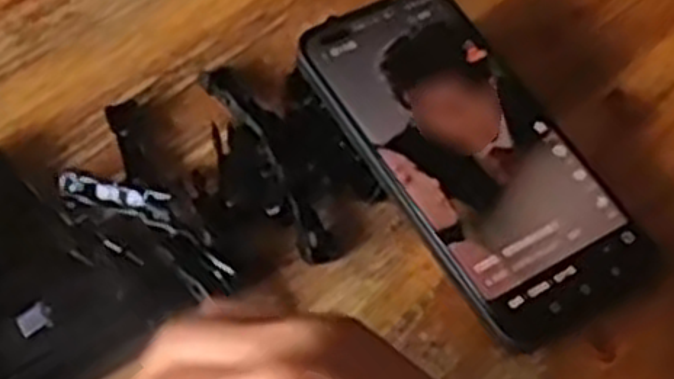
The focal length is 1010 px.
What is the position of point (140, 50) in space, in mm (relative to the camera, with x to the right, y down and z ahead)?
(-95, -67, 489)

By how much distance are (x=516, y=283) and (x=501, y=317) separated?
1.5 centimetres

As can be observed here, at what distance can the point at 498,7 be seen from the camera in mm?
502

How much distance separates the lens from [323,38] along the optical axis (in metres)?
0.430

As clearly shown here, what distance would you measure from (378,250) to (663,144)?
139 millimetres

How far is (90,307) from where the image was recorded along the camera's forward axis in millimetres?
377

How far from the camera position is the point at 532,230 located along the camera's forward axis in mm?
392

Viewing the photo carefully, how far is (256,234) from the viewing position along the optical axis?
0.406m

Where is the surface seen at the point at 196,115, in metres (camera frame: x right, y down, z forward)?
(-0.063, -0.033, 0.457)

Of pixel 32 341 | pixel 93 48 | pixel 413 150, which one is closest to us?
pixel 32 341

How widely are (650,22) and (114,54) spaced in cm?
26.3

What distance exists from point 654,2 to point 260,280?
250 millimetres

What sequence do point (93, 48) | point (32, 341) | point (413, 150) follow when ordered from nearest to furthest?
point (32, 341) < point (413, 150) < point (93, 48)

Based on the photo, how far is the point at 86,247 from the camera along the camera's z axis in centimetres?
40.3

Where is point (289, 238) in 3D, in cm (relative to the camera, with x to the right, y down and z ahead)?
(-1.9, 2.0, 40.6)

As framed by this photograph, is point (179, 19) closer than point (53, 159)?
No

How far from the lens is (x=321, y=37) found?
1.409ft

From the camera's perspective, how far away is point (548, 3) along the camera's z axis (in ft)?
1.651

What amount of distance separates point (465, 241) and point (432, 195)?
0.024 metres

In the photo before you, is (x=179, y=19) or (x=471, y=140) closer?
(x=471, y=140)

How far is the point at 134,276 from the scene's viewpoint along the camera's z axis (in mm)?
387

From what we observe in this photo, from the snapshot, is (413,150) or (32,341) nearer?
(32,341)
